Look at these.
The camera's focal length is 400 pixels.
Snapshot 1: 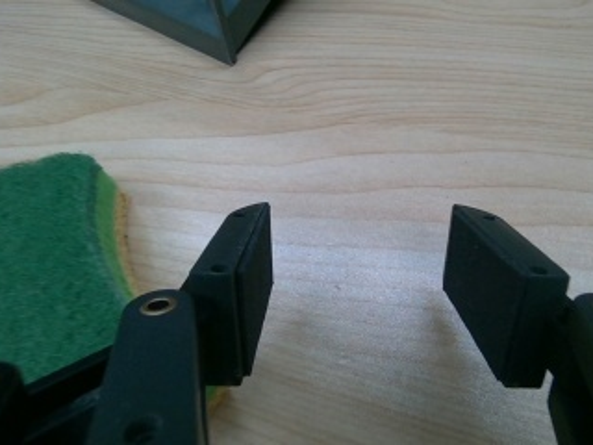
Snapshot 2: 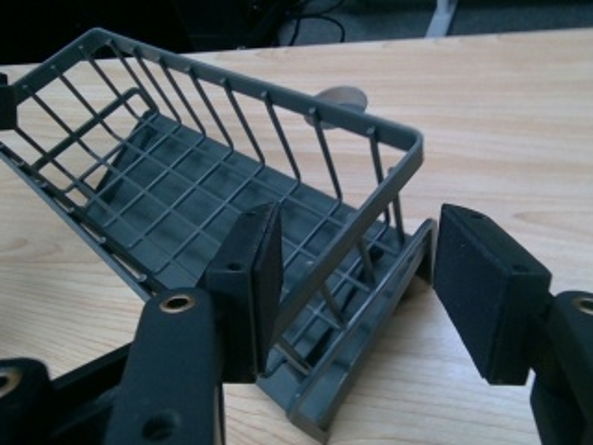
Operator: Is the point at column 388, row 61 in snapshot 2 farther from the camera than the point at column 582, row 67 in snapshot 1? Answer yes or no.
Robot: yes
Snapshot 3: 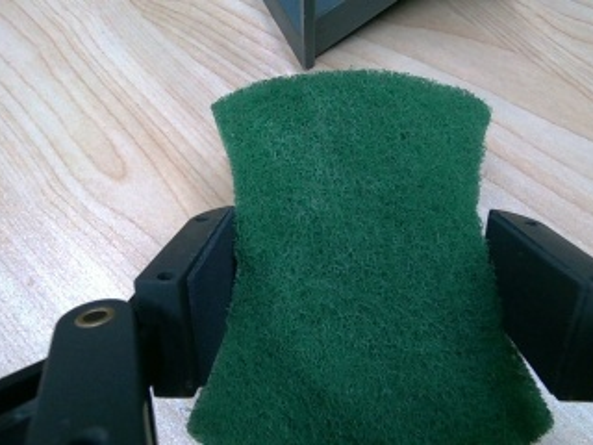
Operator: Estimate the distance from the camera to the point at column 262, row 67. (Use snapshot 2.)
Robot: roughly 14.5 inches
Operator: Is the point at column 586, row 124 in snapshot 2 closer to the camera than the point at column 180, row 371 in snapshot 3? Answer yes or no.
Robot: no
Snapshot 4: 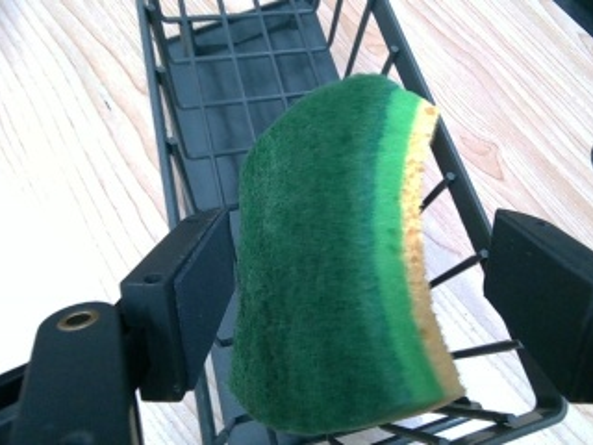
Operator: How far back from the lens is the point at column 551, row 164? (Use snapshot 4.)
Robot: roughly 10.2 inches
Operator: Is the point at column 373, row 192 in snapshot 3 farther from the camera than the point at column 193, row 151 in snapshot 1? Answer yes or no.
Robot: no
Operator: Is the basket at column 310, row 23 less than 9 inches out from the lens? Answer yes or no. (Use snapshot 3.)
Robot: yes
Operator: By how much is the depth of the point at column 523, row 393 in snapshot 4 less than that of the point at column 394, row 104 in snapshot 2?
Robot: 3.5 inches
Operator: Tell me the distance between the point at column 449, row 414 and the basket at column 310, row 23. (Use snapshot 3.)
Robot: roughly 4.5 inches
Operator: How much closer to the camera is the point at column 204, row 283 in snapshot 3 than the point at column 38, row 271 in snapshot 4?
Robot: 4.9 inches
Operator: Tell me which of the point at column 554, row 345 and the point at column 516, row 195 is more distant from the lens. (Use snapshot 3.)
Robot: the point at column 516, row 195
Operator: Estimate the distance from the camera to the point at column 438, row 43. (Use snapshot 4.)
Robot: roughly 11.4 inches
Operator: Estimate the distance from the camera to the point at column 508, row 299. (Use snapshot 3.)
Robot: roughly 3.2 inches
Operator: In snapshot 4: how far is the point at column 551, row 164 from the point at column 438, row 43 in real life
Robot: roughly 4.7 inches
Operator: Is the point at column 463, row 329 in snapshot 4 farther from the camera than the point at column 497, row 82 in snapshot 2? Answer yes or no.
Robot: no
